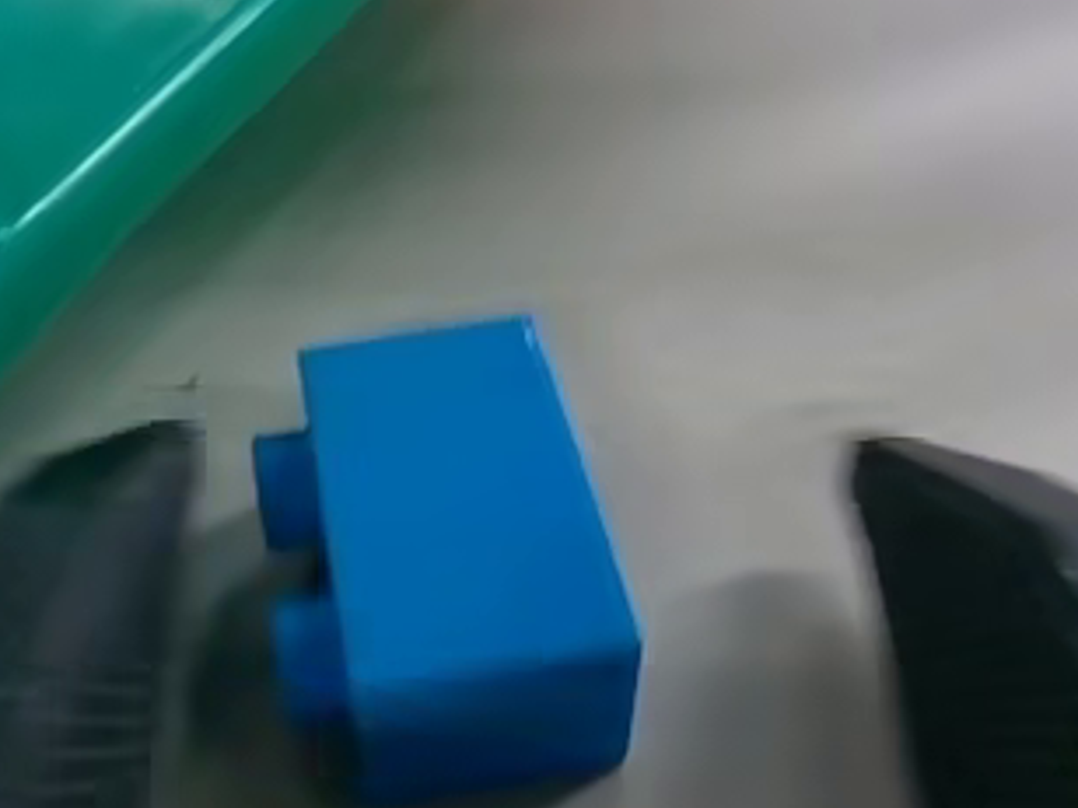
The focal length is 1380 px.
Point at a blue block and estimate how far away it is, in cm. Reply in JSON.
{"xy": [467, 645], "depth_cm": 8.8}
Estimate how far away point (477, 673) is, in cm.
8.7
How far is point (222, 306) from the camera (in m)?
0.130
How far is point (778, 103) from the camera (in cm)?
15.0
